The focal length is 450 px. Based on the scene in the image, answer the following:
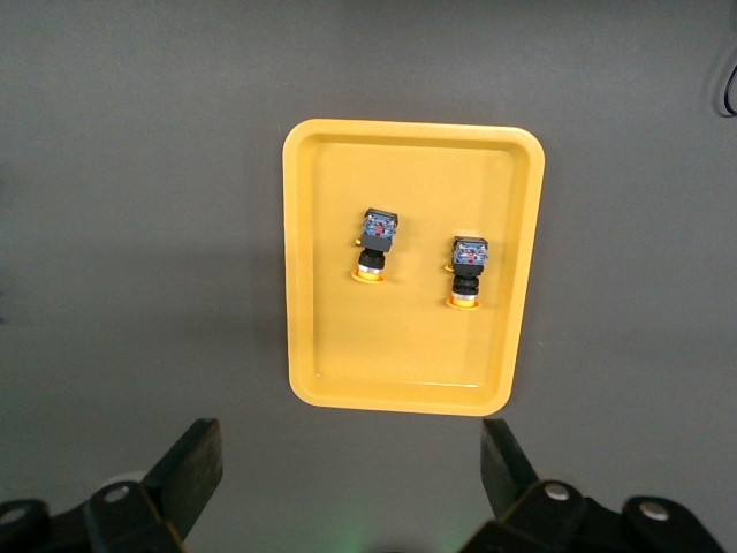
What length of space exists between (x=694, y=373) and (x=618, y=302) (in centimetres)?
13.9

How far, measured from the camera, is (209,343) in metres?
0.561

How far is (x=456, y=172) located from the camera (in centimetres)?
47.9

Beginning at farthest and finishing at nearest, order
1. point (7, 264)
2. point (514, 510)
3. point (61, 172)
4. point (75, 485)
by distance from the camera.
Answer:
point (75, 485) > point (7, 264) > point (61, 172) > point (514, 510)

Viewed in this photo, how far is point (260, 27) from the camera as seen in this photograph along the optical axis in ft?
1.472

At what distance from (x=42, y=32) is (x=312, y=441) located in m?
0.561

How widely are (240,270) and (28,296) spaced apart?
0.279m

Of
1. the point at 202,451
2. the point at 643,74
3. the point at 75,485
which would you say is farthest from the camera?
the point at 75,485

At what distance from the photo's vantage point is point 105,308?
0.554m

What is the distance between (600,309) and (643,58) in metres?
0.267

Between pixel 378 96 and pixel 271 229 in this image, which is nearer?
pixel 378 96

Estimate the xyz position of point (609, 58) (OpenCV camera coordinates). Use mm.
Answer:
(237, -219, 439)

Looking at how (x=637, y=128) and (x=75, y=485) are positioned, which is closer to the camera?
(x=637, y=128)

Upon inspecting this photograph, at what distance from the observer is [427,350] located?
54.5cm

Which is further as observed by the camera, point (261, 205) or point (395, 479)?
point (395, 479)

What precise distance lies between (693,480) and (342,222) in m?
0.568

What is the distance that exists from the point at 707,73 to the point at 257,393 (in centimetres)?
61.4

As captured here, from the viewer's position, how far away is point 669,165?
1.527 ft

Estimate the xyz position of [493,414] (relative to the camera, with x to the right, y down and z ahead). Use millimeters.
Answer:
(156, 174, 568)

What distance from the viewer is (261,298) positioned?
0.539 m

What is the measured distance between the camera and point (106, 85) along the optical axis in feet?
1.556

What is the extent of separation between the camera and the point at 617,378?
1.781 feet

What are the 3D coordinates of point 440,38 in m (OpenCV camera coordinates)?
(0.069, -0.240, 0.443)
